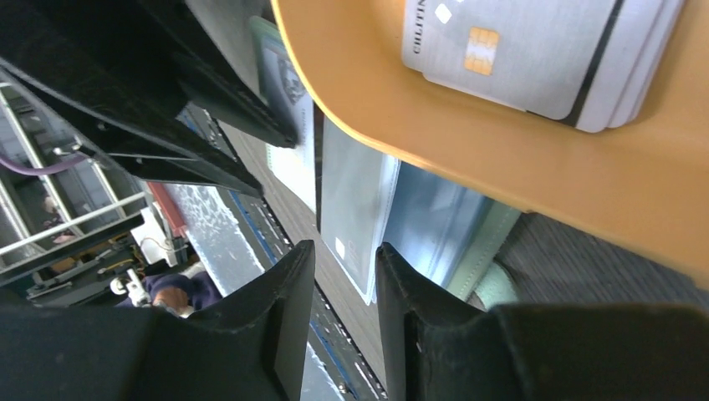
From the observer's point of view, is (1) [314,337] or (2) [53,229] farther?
(2) [53,229]

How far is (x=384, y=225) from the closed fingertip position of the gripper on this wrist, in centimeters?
2.0

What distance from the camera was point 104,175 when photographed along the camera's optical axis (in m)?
3.480

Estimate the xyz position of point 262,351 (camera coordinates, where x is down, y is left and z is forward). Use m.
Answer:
(0.024, 0.015, 0.060)

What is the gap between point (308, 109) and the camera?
0.581 feet

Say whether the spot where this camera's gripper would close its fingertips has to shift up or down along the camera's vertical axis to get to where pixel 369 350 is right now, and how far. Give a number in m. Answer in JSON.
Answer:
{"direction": "down", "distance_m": 0.096}

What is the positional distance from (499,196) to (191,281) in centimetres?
116.4

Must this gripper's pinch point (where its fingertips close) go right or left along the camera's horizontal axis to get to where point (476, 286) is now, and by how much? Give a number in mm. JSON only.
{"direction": "right", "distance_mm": 55}

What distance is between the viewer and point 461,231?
131 millimetres

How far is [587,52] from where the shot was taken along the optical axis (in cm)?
7.6

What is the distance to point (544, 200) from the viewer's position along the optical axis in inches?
2.66

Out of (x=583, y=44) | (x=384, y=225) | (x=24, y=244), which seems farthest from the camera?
(x=24, y=244)

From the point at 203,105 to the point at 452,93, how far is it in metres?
0.154

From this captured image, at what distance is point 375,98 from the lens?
108 mm

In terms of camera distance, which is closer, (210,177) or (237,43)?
(210,177)

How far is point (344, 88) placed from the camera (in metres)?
0.107

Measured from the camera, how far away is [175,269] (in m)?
1.095

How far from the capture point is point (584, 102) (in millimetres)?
81

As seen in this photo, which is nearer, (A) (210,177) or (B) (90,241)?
(A) (210,177)

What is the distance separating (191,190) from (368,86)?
486mm

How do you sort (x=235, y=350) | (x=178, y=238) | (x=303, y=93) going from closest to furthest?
(x=235, y=350) < (x=303, y=93) < (x=178, y=238)

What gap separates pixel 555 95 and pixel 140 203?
162.16 inches

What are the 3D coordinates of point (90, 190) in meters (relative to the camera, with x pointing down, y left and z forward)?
(-0.145, 2.498, 3.451)

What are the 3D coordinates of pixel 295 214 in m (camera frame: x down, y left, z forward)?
(0.007, 0.041, 0.275)

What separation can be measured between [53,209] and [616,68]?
431.2cm

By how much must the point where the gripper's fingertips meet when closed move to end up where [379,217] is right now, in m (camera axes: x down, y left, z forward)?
(-0.013, -0.015, 0.000)

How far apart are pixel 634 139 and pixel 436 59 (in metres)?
0.054
